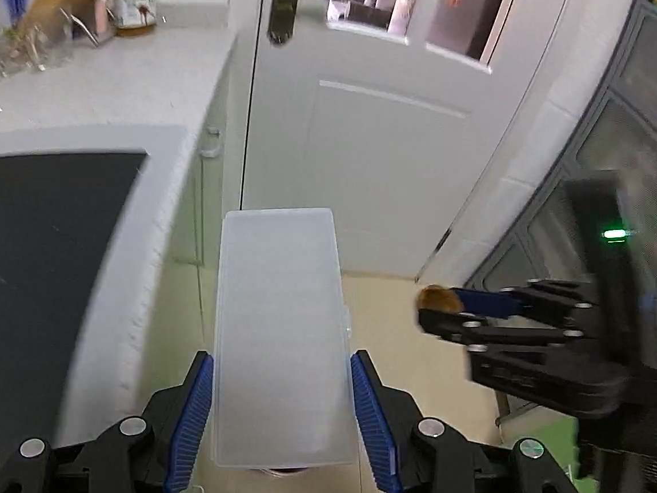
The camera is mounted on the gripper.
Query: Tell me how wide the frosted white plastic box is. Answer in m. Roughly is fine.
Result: Approx. 0.05 m.
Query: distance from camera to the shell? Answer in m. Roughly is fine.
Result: Approx. 0.24 m.
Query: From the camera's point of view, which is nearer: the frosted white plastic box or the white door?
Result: The frosted white plastic box.
